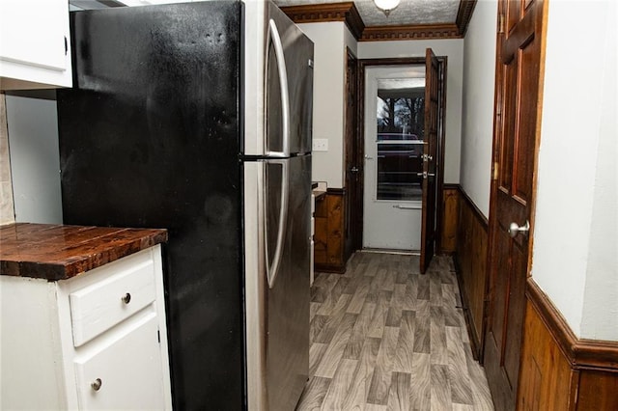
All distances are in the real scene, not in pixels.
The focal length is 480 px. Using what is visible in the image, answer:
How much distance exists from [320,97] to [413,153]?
142 centimetres

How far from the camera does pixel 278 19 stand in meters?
1.69

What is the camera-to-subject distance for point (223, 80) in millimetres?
1582

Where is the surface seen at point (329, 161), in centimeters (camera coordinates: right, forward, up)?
(19, 452, 41)

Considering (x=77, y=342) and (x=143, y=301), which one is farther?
(x=143, y=301)

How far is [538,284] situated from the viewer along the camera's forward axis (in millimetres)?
1451

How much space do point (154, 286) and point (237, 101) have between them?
26.9 inches

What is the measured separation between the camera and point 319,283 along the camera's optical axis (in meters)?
4.28

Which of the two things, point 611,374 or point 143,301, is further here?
point 143,301

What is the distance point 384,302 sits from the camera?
378cm

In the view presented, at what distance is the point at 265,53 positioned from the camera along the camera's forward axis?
159cm

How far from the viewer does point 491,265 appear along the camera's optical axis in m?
2.41

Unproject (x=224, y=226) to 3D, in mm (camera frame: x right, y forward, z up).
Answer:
(-288, 1645, -71)

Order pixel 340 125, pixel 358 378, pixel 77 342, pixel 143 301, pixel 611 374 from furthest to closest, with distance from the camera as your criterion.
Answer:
pixel 340 125, pixel 358 378, pixel 143 301, pixel 77 342, pixel 611 374

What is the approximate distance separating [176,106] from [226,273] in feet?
1.95

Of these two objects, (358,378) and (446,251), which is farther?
(446,251)

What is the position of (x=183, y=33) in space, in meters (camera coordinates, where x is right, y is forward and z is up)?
(-0.41, 1.60, 0.57)

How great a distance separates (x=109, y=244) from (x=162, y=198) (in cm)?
30

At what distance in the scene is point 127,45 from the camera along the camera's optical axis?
163 centimetres

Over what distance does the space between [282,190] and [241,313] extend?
18.3 inches

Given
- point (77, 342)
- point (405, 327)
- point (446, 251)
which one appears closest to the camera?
point (77, 342)

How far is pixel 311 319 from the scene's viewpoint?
11.1 ft

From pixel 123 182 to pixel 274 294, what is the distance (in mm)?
675
